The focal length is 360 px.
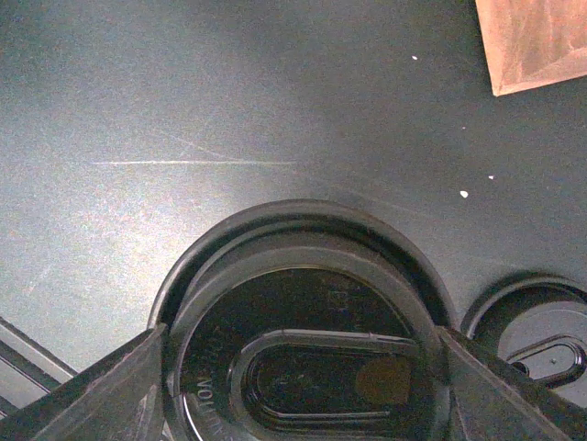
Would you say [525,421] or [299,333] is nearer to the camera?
[525,421]

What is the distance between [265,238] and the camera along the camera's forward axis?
9.4 centimetres

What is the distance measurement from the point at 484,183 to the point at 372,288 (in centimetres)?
15.1

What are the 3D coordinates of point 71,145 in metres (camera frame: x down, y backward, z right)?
(-0.044, -0.205, -0.125)

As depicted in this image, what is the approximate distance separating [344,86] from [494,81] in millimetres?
79

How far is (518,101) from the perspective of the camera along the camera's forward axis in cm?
19.5

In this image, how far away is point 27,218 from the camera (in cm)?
20.9

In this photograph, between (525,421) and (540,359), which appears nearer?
(525,421)

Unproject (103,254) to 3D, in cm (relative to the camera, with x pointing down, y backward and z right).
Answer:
(1.9, -21.0, -11.0)

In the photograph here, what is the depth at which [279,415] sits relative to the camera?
0.295 feet

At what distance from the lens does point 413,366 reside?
85 millimetres

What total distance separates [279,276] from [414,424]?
48 millimetres

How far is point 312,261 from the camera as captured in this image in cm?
8.4

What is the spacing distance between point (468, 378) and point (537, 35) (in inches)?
6.05

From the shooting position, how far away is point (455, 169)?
0.20 meters

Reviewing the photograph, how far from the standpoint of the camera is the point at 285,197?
0.20m

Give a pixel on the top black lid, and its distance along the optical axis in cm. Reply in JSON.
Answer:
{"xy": [303, 358], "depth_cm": 8.8}

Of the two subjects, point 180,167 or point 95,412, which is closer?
point 95,412
